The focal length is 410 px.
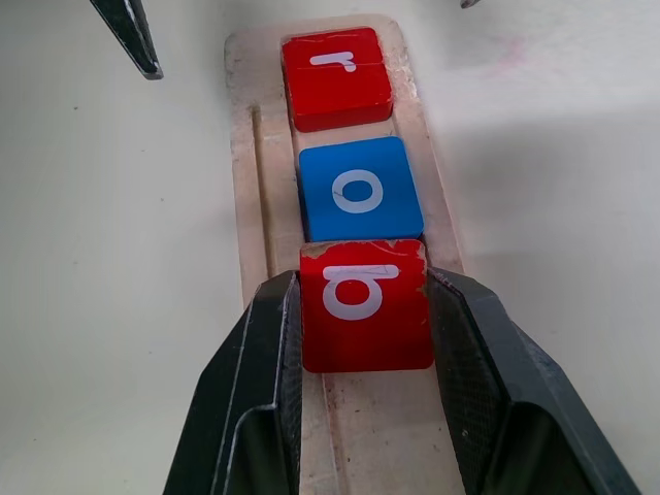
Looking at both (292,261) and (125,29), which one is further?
(292,261)

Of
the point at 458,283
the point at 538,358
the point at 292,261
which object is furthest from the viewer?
the point at 292,261

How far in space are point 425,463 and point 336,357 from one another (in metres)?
0.036

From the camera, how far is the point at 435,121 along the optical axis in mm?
135

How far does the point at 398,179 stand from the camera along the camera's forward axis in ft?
0.382

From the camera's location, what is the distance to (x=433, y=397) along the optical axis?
10.5 centimetres

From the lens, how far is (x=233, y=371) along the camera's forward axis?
0.064 metres

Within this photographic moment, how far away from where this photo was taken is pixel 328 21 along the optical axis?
147 mm

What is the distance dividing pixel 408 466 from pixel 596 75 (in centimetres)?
14.2

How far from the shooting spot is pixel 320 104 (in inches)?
4.89

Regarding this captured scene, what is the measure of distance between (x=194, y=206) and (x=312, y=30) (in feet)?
0.240

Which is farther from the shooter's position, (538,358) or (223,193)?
(223,193)

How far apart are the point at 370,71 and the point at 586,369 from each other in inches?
4.18

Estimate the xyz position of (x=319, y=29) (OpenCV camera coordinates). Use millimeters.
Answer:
(-2, -76, 141)

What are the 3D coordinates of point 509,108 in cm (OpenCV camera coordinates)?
(6.3, -4.7, 13.6)

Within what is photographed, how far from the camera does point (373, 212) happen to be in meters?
0.113

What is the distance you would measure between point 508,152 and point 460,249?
0.038m

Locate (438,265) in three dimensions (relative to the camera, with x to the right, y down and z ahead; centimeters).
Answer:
(3.2, 0.5, 11.3)

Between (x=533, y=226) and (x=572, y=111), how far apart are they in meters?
0.047

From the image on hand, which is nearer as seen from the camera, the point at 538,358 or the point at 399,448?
the point at 538,358

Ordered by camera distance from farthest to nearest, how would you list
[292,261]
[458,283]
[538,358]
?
[292,261]
[458,283]
[538,358]

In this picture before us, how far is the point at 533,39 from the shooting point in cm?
14.6

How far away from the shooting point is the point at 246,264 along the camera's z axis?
0.116 metres
